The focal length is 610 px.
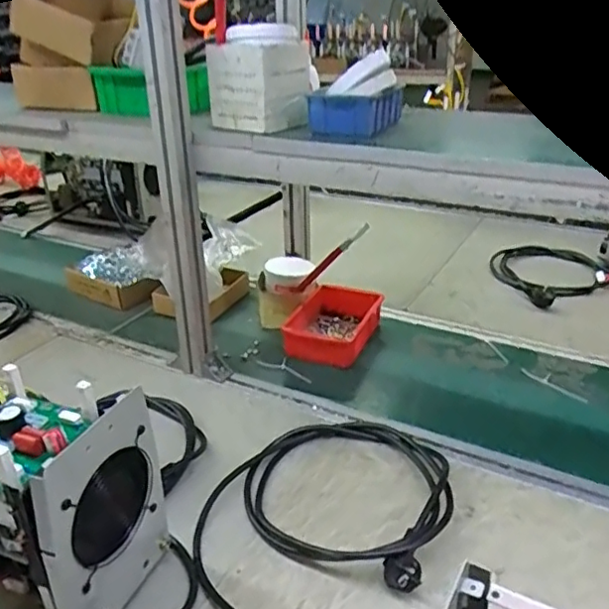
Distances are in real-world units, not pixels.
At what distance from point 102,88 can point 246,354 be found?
48.7cm

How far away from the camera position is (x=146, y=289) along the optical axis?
125.2 cm

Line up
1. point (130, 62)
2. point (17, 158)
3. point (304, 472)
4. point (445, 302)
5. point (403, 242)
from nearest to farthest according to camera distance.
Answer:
point (304, 472), point (130, 62), point (445, 302), point (403, 242), point (17, 158)

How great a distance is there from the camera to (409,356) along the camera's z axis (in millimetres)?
1086

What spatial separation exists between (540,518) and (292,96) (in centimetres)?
62.6

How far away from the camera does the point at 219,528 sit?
2.378ft

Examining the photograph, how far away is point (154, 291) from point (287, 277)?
286 mm

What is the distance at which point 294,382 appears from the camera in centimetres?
102.3

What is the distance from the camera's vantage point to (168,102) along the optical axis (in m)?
0.794

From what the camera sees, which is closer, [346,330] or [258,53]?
[258,53]

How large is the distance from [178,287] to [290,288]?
238 millimetres

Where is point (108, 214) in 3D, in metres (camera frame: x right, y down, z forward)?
(-0.550, -0.252, 1.709)

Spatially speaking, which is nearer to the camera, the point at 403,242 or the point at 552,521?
the point at 552,521

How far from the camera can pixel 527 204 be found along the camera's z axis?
26.44 inches

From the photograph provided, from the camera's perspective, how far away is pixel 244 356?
106.7 centimetres

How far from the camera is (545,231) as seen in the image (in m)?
1.559

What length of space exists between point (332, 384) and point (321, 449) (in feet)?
0.585

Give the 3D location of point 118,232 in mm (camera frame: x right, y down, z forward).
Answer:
(-527, -204, 1723)

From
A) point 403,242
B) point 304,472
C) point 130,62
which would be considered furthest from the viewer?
point 403,242

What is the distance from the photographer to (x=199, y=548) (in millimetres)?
699

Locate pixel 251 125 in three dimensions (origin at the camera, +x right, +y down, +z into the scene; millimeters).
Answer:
(-72, -243, 827)

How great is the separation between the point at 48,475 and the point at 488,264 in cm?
114.2

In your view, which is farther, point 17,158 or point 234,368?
point 17,158
